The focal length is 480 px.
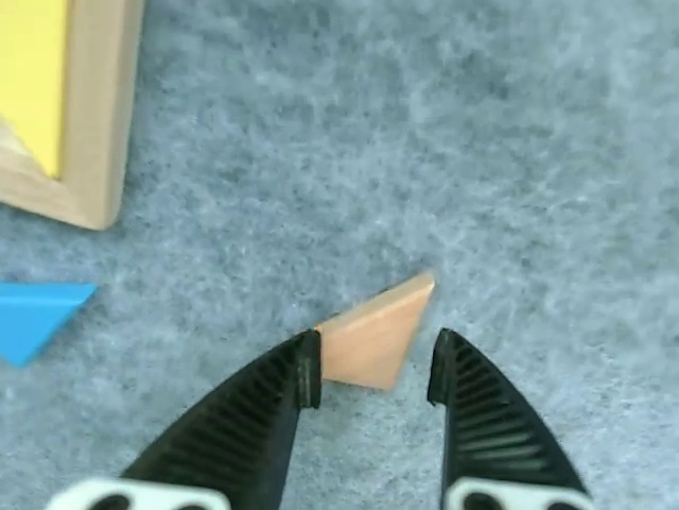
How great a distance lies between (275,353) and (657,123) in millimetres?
99

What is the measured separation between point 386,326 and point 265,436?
0.155 ft

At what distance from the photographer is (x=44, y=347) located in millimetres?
142

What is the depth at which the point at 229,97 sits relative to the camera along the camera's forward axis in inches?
4.17

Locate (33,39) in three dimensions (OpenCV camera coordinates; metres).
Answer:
(-0.062, -0.042, 0.093)

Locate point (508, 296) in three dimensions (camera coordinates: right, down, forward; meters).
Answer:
(0.042, 0.011, 0.128)

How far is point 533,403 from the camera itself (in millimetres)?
145

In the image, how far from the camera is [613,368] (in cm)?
13.7

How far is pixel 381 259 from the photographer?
12.4 centimetres

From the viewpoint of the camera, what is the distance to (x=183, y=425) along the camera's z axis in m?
0.089

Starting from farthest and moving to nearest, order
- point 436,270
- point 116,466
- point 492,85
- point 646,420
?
point 116,466, point 646,420, point 436,270, point 492,85

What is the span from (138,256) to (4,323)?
1.59 inches

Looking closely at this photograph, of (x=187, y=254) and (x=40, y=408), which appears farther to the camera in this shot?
(x=40, y=408)

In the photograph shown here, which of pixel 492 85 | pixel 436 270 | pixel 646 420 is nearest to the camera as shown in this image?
pixel 492 85

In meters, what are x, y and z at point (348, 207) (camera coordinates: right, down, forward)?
(-0.001, -0.012, 0.117)

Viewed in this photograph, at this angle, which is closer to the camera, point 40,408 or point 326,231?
point 326,231

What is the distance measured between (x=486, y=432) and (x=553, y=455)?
0.012 metres

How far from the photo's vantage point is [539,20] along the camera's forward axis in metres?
0.095

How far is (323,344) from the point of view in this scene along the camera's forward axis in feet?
0.421

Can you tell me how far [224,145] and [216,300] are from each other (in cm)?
4.4

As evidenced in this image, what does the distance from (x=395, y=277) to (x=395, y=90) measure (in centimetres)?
4.7

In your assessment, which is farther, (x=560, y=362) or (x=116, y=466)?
(x=116, y=466)

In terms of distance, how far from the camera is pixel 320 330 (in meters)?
0.131
